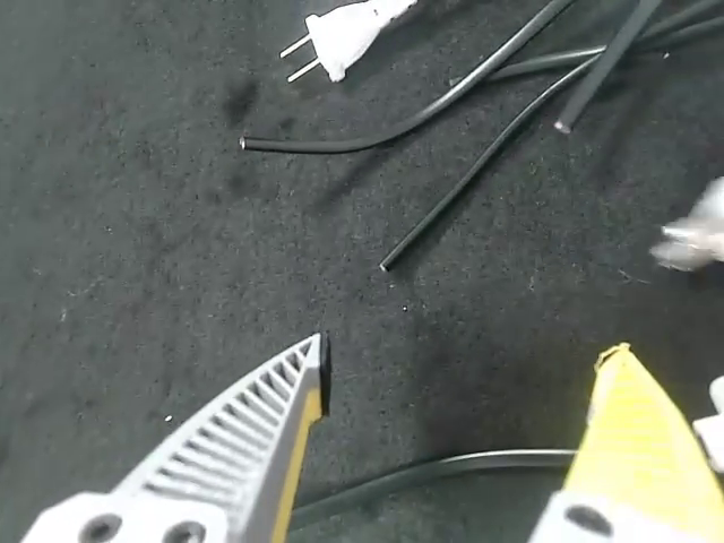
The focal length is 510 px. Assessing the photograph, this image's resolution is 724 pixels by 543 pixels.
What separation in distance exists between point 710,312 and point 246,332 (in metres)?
0.172

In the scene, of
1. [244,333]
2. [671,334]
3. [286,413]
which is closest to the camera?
[286,413]

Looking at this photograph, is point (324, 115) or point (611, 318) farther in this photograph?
point (324, 115)

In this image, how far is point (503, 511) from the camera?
0.167m

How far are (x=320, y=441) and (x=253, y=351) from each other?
49 mm

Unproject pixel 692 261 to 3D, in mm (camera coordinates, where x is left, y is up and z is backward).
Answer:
(-105, 4, -163)

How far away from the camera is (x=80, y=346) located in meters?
0.255

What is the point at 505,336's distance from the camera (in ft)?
0.600

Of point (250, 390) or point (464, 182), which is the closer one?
point (250, 390)

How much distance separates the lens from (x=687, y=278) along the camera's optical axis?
0.543 feet

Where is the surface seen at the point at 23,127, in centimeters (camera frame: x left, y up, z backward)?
(21.9, 9.5, -33.1)

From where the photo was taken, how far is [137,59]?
303 mm

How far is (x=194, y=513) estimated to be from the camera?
74 millimetres

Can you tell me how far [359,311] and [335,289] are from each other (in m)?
0.015

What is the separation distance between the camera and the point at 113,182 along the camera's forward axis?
0.279 m

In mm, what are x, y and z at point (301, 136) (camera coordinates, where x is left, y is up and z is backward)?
(28, 65, -241)

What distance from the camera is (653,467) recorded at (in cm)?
8.8

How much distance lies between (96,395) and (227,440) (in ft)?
0.585

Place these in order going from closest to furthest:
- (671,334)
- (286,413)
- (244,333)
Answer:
(286,413)
(671,334)
(244,333)

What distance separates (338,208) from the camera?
8.76 inches

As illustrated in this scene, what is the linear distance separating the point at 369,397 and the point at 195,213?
0.127 metres

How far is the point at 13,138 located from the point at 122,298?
0.548ft
